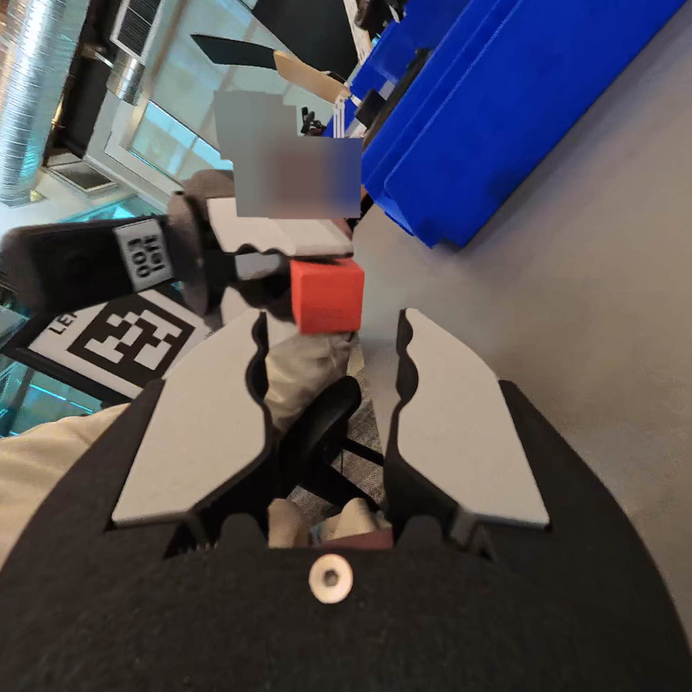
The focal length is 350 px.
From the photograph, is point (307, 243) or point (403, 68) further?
point (403, 68)

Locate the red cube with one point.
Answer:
[327, 295]

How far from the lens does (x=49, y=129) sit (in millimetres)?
2868

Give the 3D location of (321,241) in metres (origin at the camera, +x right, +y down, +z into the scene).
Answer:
(-0.010, -0.041, 0.134)

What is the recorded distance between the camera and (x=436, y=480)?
0.223 ft

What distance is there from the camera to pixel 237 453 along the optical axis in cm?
7.1

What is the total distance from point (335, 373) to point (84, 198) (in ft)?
15.224

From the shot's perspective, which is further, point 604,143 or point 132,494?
point 604,143

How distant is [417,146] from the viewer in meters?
0.272

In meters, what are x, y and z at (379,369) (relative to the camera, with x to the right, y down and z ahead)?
(0.032, 0.023, 0.347)

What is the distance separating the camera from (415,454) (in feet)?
0.239

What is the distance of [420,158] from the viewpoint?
278 mm

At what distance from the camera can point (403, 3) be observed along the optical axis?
0.757 m

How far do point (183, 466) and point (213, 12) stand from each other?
5.565 metres

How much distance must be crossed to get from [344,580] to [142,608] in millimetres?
27

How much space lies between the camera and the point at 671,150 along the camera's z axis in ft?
0.674

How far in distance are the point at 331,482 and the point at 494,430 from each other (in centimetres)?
48.6

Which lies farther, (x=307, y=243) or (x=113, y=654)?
(x=307, y=243)
